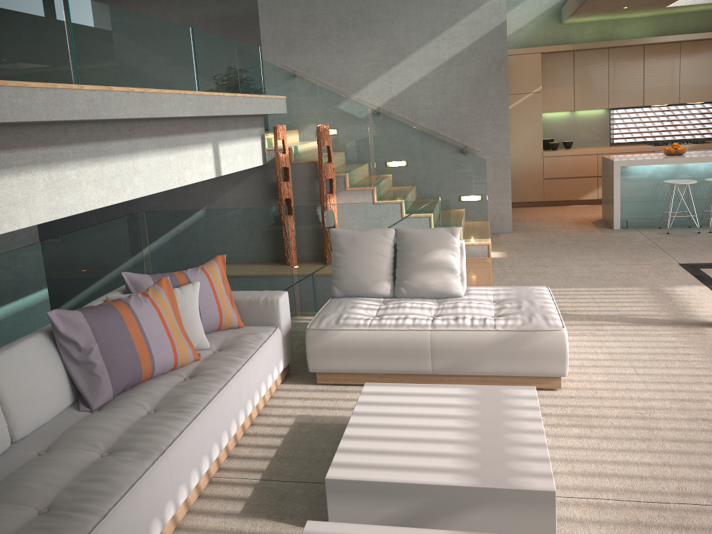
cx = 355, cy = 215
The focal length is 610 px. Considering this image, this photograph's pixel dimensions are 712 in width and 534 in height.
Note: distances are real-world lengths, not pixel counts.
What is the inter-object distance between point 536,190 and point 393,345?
7.03m

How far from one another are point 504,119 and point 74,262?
219 inches

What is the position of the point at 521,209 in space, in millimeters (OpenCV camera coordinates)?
(2697, -95, 10034)

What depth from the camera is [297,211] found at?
5.20 meters

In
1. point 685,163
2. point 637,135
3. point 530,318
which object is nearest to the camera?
point 530,318

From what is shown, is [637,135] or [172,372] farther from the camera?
[637,135]

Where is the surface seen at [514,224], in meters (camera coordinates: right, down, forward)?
(2.29, 0.13, 8.84)

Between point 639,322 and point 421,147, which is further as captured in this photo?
point 421,147

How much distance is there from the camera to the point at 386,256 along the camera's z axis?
173 inches

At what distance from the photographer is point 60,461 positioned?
2462mm

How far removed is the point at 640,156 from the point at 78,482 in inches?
306

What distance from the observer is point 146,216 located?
549cm

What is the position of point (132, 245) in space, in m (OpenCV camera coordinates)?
(-1.95, 0.26, 5.36)

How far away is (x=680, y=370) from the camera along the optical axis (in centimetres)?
381

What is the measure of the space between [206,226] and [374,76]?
3.84 metres

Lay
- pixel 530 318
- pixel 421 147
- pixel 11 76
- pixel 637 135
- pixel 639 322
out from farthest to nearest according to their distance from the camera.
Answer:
1. pixel 637 135
2. pixel 421 147
3. pixel 639 322
4. pixel 530 318
5. pixel 11 76

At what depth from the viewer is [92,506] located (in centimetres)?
214

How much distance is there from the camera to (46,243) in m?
4.31

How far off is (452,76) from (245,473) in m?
6.22

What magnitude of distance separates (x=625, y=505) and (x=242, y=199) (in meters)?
5.66

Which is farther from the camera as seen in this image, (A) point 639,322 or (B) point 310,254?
(B) point 310,254

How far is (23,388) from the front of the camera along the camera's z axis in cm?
274

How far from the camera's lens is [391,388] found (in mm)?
3272
